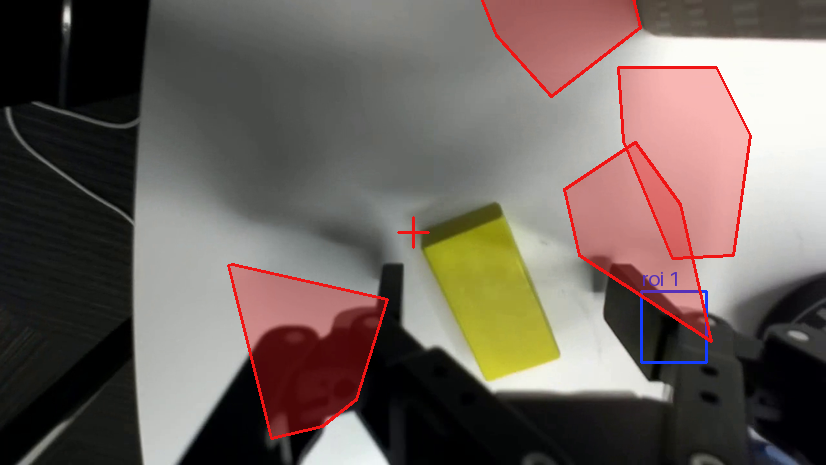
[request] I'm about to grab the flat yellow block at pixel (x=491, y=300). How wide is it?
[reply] Just about 2.9 centimeters.
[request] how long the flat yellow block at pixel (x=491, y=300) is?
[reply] Probably 6.0 centimeters.
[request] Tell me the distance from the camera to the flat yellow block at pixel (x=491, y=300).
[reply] About 15.9 centimeters.
